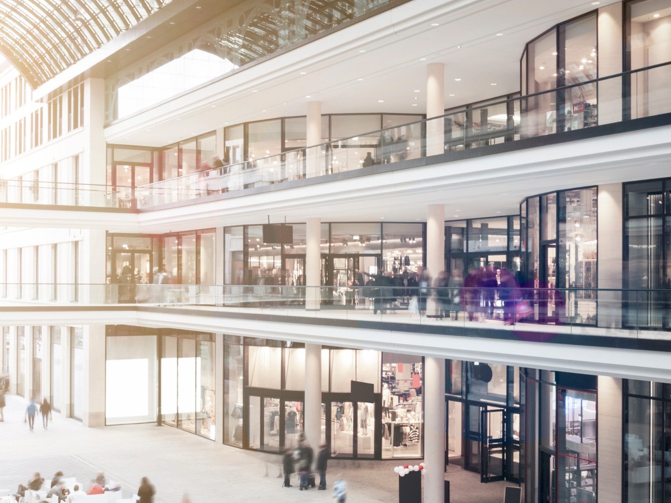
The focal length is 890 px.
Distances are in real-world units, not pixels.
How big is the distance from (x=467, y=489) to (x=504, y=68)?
10.6 metres

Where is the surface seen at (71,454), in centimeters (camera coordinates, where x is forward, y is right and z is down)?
(2729, -824, 633)

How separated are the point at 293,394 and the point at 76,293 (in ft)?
27.9

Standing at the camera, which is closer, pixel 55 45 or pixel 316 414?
pixel 316 414

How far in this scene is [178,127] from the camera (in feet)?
102

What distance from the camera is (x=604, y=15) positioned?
16334 mm

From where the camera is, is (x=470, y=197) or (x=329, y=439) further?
(x=329, y=439)

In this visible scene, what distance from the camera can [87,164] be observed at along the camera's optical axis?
112 feet

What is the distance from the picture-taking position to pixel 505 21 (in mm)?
17586

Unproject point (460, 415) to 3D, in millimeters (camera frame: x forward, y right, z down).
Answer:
(26069, 3571, 4717)

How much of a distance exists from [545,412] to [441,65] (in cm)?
803

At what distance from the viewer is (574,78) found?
1732cm

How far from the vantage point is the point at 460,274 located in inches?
844

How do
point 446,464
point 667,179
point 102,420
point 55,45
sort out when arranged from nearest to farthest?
point 667,179
point 446,464
point 102,420
point 55,45

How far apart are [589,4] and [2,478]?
18.5 m

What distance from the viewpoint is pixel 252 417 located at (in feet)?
95.0

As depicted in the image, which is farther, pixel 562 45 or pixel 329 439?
pixel 329 439

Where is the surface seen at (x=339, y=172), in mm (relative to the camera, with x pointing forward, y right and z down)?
(21641, 81, -1919)

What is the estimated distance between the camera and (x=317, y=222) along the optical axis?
985 inches

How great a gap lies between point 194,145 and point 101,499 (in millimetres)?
17193

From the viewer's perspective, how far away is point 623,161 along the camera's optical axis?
1471cm

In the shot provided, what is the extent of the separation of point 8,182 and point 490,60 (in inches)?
683

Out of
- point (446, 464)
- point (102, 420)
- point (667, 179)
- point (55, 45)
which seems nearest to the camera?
point (667, 179)
